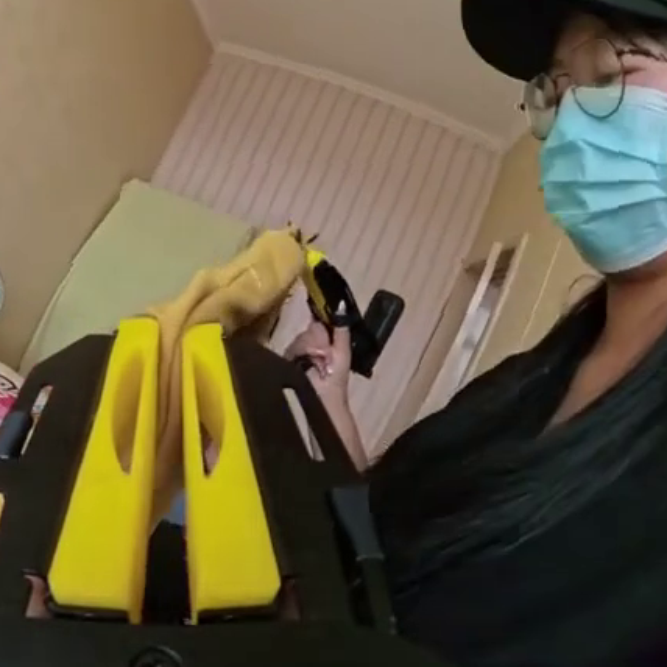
Please determine whether the spot at (324,151) is closer to the camera than the spot at (47,178).
Answer:
No
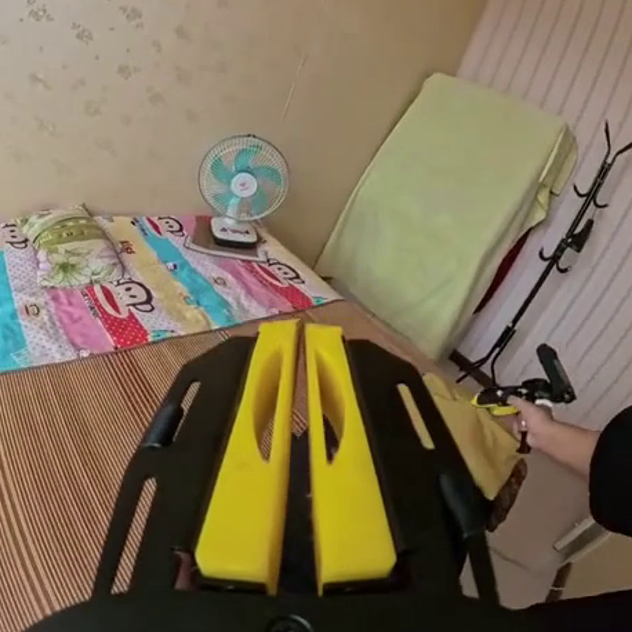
Please determine whether the spot at (48,298) is closer to the camera than the spot at (403,276).
Answer:
Yes
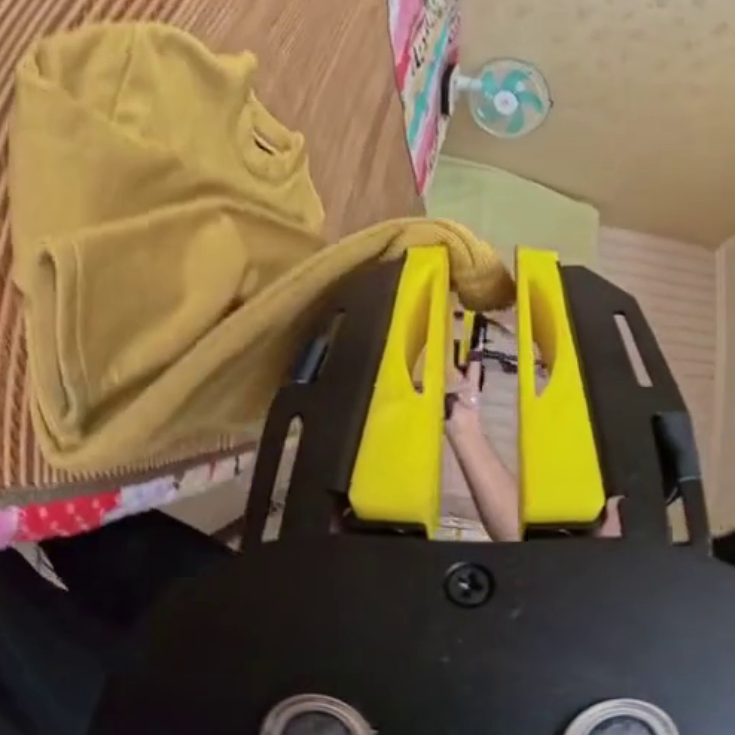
Please determine whether the spot at (691,107) is closer to the camera than the spot at (369,107).
Answer:
No
